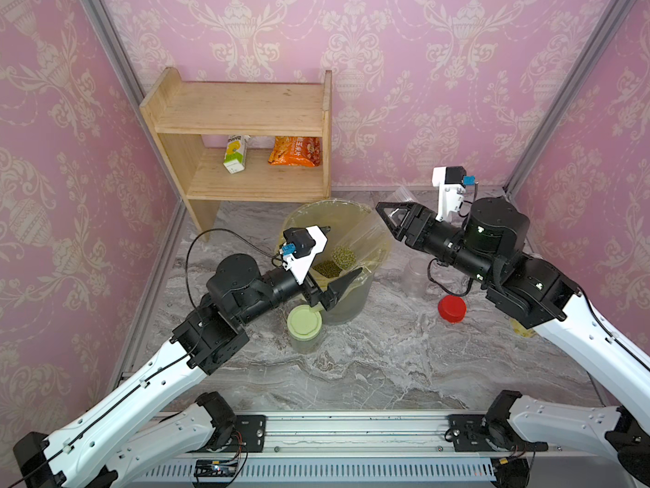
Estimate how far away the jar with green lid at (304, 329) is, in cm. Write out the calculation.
Edge pixels: (286, 329), (321, 329)
Real size ≈ 7.7 cm
Size in the image = 321 − 286 = 35 px
Focal length ≈ 340 px
Distance from the camera = focal length × real size / size in the image = 340 × 7.7 / 35 = 74.8 cm
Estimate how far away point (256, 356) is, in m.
0.866
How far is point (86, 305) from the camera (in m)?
0.792
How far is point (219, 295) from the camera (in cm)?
44.2
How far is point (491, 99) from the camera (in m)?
0.992
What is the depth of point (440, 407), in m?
0.790
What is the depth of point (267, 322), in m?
0.921
